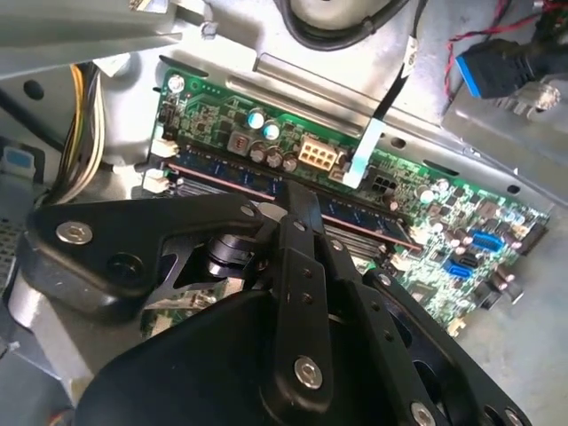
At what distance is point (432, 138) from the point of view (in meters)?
0.20

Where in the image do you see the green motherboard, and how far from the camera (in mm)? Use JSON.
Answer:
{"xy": [425, 208], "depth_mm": 212}

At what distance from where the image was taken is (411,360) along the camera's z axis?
0.251 ft

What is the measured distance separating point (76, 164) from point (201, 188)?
69 millimetres

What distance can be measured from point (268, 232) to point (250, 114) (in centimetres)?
8.0

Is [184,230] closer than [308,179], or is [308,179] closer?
[184,230]

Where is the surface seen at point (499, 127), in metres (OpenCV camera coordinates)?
(0.094, -0.037, 0.151)

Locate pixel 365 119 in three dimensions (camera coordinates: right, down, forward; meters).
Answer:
(0.046, -0.052, 0.196)

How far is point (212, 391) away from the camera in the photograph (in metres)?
0.06

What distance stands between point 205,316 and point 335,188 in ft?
0.47

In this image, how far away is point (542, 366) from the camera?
20.0cm

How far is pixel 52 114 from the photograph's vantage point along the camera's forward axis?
187mm

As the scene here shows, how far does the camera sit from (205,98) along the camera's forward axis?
7.01 inches

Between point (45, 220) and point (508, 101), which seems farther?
point (508, 101)

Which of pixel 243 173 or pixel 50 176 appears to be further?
pixel 50 176

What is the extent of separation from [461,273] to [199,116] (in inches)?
7.51

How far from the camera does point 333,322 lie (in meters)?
0.09

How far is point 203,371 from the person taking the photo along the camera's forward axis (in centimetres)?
6.2
